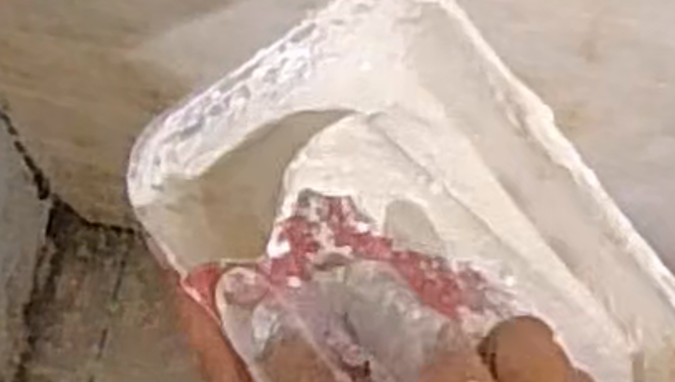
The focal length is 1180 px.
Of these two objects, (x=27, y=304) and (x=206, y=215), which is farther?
(x=27, y=304)

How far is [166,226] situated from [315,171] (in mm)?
48

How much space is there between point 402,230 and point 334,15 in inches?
2.74

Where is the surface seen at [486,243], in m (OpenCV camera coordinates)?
(0.048, 0.017, 0.376)

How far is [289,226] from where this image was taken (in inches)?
13.27

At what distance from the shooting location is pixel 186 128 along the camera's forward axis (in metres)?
0.359

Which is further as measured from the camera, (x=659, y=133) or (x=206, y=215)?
(x=659, y=133)

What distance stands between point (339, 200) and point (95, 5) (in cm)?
60.0

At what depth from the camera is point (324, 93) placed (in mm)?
385

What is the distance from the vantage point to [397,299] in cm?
29.5

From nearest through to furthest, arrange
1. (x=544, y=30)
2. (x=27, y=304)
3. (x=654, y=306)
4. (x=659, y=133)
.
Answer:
(x=654, y=306), (x=544, y=30), (x=659, y=133), (x=27, y=304)

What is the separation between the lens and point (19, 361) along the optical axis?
48.09 inches

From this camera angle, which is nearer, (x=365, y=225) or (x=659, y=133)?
(x=365, y=225)

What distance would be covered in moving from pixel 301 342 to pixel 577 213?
0.110m

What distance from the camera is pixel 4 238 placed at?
1160 mm

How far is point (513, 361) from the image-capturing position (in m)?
0.296

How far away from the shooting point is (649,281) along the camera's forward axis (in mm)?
349

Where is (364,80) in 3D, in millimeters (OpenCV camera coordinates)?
(9, -36, 388)

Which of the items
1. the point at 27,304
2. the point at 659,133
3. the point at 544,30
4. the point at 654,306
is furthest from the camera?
the point at 27,304

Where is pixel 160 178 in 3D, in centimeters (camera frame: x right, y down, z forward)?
(-5.4, -0.4, 35.5)

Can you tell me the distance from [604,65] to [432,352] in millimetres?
564

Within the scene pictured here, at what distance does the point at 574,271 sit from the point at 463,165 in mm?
50

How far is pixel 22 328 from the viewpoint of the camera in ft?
4.001
